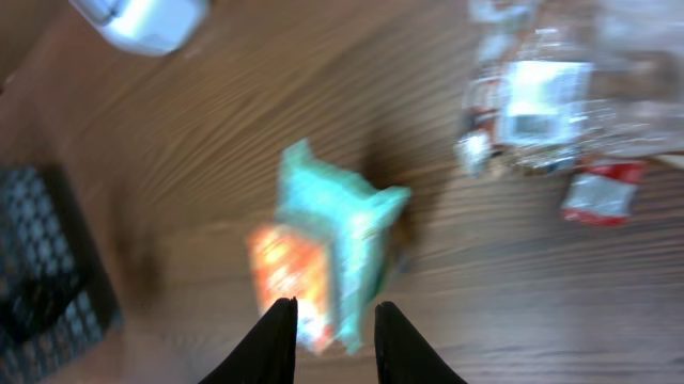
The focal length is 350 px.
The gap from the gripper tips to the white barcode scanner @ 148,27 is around 37.1 centimeters.
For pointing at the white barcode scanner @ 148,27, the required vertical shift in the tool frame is up.
